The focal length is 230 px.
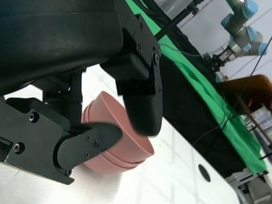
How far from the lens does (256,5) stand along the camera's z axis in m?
1.161

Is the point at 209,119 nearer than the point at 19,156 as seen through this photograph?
No

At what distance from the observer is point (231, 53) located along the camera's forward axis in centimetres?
132.7

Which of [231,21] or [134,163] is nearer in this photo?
[134,163]

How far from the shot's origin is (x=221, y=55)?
4.460 ft

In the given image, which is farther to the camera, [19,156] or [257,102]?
[257,102]

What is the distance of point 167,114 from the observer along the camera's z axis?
95.3 cm

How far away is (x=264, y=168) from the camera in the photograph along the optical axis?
1021 millimetres

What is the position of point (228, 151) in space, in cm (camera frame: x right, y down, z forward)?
(42.0, 22.6, 104.8)

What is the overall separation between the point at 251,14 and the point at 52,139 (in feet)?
4.250

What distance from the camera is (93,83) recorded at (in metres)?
0.504

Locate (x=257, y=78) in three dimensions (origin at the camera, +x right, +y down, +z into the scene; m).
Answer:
(0.560, -0.110, 1.079)

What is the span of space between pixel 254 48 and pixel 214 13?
512 mm

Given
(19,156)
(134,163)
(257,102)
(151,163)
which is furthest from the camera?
(257,102)

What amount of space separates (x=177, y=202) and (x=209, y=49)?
1677 millimetres

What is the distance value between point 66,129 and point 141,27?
0.070 meters

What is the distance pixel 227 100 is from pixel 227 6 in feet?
3.004

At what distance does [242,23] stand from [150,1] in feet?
1.642

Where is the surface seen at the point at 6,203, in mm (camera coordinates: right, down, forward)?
(-130, 103, 221)

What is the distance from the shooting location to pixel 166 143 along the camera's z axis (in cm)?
60.1

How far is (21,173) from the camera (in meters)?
0.251

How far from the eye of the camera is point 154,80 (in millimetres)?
141

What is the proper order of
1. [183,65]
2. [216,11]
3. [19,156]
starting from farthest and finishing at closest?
[216,11]
[183,65]
[19,156]
